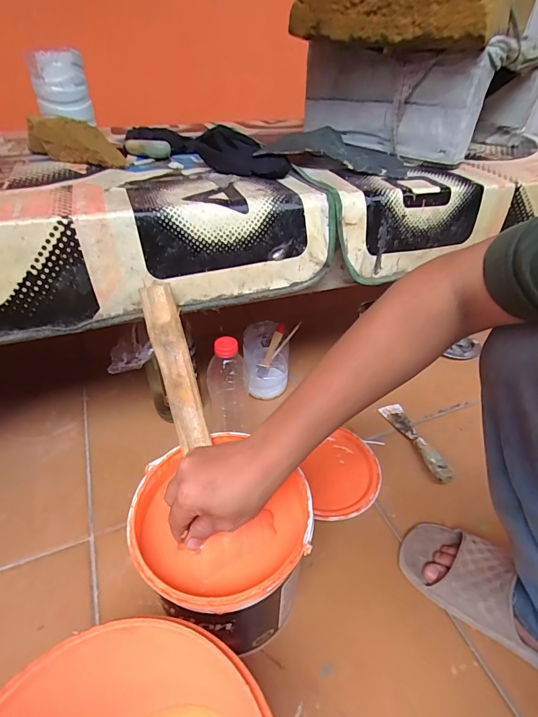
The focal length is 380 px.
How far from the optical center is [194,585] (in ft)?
1.159

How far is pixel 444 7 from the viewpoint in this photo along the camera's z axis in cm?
51.4

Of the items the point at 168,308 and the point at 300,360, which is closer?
the point at 168,308

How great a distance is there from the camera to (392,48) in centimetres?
55.7

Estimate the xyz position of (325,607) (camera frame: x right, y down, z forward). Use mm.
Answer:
(69, 305, 465)

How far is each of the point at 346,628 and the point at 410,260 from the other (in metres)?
0.489

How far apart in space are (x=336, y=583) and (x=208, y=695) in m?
0.186

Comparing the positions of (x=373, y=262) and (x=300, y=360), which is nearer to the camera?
(x=373, y=262)

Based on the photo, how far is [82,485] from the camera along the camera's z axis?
1.949 ft

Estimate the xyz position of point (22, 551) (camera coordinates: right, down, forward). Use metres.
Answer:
(-0.337, 0.264, 0.518)

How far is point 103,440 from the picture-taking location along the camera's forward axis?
2.162ft

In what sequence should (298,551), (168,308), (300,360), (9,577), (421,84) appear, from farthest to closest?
1. (300,360)
2. (421,84)
3. (9,577)
4. (168,308)
5. (298,551)

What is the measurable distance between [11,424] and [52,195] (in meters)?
0.449

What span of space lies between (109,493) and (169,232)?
1.341 feet

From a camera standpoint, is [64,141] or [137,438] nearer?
[64,141]

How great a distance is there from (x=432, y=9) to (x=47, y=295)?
0.620 meters

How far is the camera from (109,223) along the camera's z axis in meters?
0.404

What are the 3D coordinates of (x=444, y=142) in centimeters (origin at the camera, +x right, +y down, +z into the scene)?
(27.6, -34.0, 59.8)

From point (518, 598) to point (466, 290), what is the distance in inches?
14.56

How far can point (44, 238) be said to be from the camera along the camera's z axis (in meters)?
0.390

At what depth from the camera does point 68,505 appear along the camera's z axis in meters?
0.570

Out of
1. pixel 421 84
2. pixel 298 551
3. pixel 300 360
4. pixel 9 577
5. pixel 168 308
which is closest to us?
pixel 298 551

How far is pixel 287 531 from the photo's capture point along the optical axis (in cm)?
39.9
